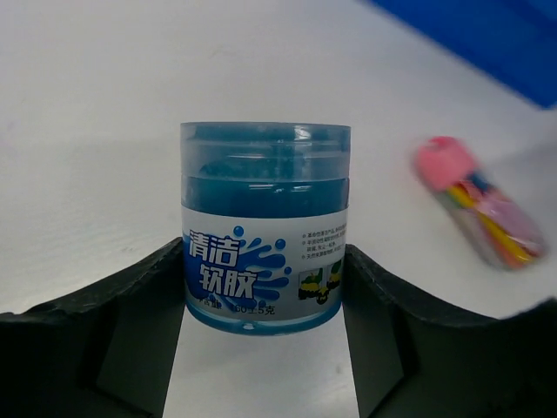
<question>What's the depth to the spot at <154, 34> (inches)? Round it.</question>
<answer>12 in</answer>
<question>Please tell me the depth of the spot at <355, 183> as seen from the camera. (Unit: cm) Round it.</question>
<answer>32 cm</answer>
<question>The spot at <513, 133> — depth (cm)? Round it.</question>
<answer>40 cm</answer>
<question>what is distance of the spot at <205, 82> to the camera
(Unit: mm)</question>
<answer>305 mm</answer>
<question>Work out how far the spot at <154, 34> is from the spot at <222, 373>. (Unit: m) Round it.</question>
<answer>0.29 m</answer>
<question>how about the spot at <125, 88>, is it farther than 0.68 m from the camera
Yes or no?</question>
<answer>no</answer>
